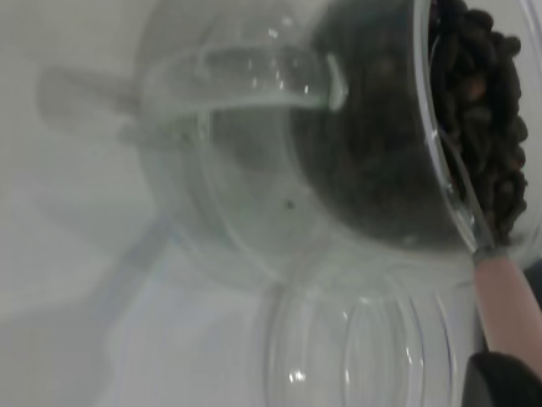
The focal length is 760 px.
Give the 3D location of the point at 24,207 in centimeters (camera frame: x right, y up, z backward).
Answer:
(-5.7, -0.1, -17.4)

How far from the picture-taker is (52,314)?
0.177 metres

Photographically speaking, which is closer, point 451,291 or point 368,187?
point 368,187

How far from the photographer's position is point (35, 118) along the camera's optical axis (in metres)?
0.180

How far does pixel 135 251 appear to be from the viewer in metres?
0.198

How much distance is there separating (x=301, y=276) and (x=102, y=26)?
4.02 inches

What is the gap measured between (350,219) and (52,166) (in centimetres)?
7.8

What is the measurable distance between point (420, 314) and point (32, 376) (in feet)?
0.594

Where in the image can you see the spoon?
(509, 304)

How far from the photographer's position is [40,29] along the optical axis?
0.184 m

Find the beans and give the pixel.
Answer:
(477, 93)

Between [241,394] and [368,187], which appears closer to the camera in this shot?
[368,187]

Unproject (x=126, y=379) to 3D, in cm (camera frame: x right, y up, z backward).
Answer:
(-3.7, -4.5, -19.2)

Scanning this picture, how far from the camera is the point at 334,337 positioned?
0.262 m

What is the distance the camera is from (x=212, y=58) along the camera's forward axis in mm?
223

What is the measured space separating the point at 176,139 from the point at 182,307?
0.155ft

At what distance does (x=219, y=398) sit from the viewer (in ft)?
0.710

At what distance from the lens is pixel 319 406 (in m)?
0.252
